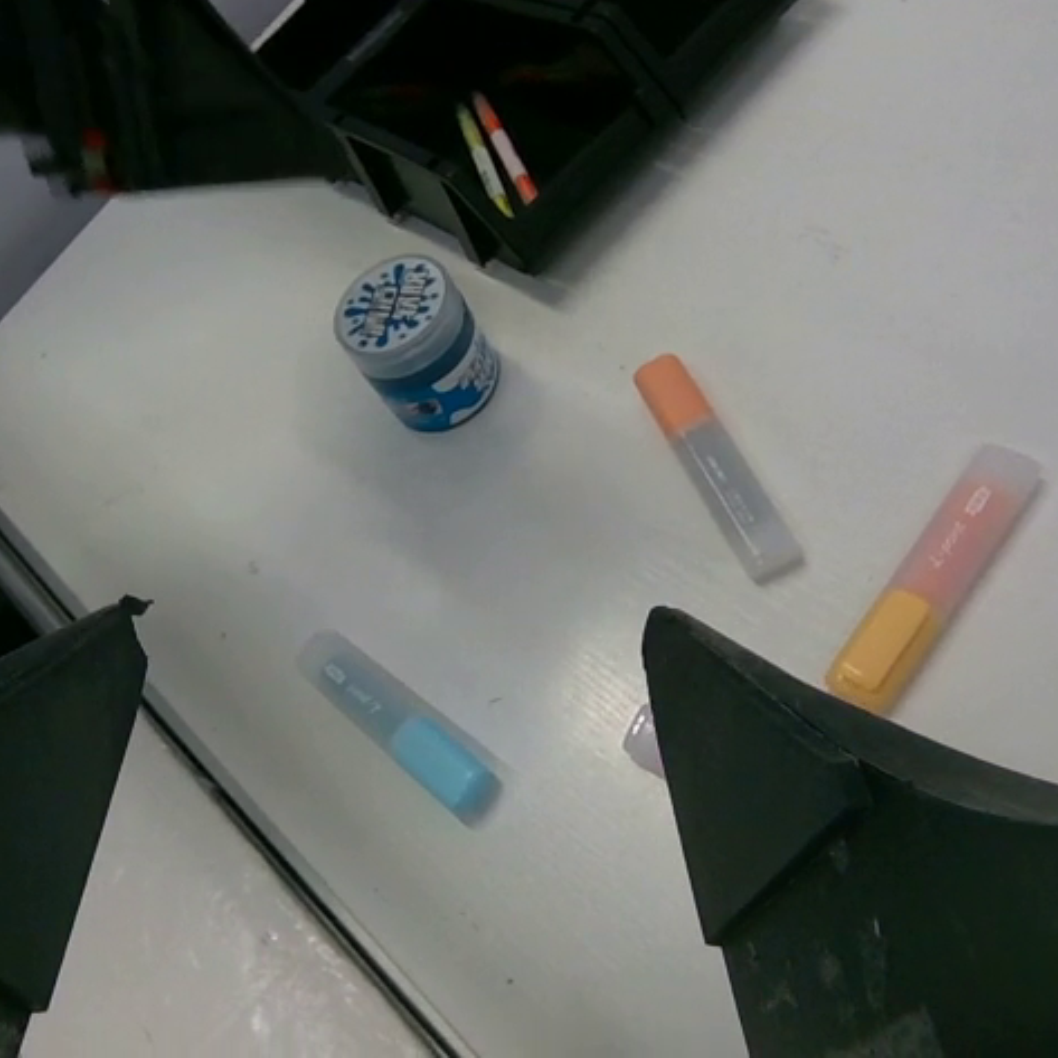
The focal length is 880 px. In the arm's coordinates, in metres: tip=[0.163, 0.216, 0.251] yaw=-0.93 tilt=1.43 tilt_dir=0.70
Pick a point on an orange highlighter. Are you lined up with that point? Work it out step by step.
Orange highlighter: pixel (983, 504)
Spot straight below the gripper: (673, 855)
Gap right in the picture ≈ 0.136 m
Gap up in the picture ≈ 0.116 m
Picture right, in the arm's axes = (cos(yaw), sin(yaw)) = (cos(-0.93), sin(-0.93)) = (0.598, -0.802)
Picture up, in the arm's axes = (-sin(yaw), cos(yaw)) = (0.802, 0.598)
Move = gap right × picture right + gap up × picture up = 0.136 × (0.598, -0.802) + 0.116 × (0.802, 0.598) = (0.174, -0.040) m
New position = tip + move = (0.163, 0.216) + (0.174, -0.040) = (0.337, 0.176) m
Length of the move = √(0.174² + (-0.040)²) = 0.179 m
Lined up (within 0.02 m)? 0.179 ≥ 0.02, so no
